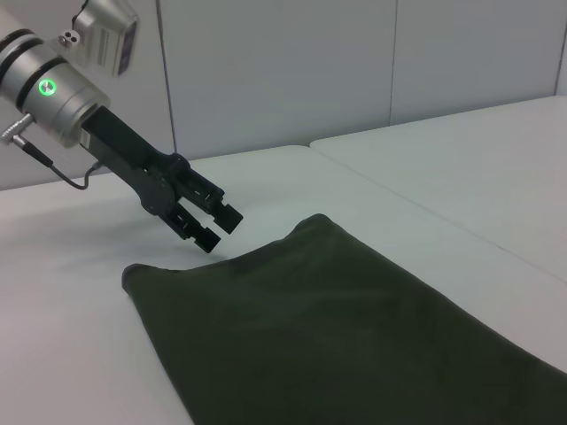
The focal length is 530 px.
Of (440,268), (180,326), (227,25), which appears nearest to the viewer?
(180,326)

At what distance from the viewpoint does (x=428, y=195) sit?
2.139 ft

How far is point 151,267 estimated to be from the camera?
0.503m

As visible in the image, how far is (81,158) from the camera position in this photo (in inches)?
29.27

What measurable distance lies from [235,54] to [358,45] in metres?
0.211

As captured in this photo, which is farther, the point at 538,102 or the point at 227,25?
the point at 538,102

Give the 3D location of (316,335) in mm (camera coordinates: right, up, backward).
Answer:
(21, -91, -401)

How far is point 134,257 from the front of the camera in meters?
0.529

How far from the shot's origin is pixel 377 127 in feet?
3.104

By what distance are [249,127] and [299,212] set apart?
0.266m

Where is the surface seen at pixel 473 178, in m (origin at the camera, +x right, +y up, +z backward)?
(0.239, 0.046, -0.698)

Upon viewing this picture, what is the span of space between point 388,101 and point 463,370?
65.1cm

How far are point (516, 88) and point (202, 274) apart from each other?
2.728ft

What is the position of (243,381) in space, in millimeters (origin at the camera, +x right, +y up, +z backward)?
(-30, -111, -358)

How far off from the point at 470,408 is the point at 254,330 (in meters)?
0.160

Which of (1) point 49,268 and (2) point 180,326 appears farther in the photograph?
(1) point 49,268

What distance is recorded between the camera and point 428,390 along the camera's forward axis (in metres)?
0.347

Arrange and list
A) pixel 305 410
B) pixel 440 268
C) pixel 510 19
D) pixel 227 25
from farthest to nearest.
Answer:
pixel 510 19 > pixel 227 25 > pixel 440 268 > pixel 305 410

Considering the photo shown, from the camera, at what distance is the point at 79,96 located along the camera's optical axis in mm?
459

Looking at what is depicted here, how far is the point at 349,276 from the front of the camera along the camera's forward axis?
0.477 m

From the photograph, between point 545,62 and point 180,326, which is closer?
point 180,326

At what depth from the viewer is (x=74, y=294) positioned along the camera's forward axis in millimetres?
470

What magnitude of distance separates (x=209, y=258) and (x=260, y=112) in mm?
373
